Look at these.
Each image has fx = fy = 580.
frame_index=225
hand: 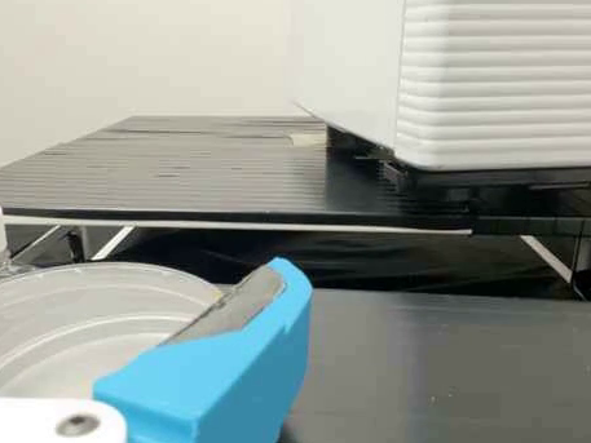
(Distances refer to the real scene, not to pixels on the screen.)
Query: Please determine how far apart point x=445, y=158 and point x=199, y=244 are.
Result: About 456 millimetres.
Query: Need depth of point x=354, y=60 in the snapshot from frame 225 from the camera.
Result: About 420 millimetres.
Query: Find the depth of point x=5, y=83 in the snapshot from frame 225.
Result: About 992 millimetres.
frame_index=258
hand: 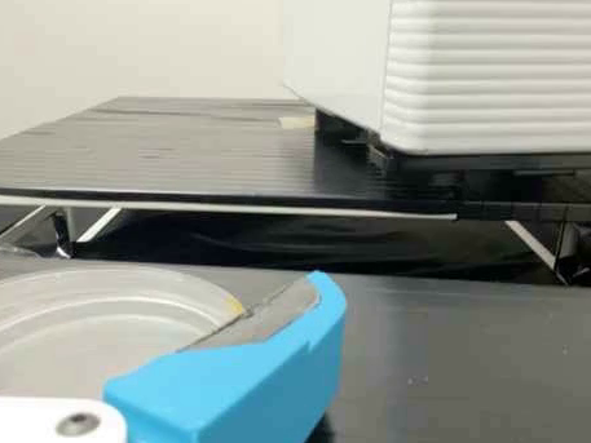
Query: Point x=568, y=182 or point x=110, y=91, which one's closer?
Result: Point x=568, y=182.
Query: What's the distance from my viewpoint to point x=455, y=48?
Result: About 302 millimetres.
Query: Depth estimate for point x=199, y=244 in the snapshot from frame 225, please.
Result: About 725 millimetres.
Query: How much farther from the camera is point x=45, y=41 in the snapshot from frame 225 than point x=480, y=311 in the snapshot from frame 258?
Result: 725 millimetres.
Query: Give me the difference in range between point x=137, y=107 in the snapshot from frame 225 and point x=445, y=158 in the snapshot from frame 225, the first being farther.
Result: About 675 millimetres.
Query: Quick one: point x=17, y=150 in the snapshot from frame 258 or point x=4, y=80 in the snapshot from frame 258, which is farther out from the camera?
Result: Point x=4, y=80 in the snapshot from frame 258.
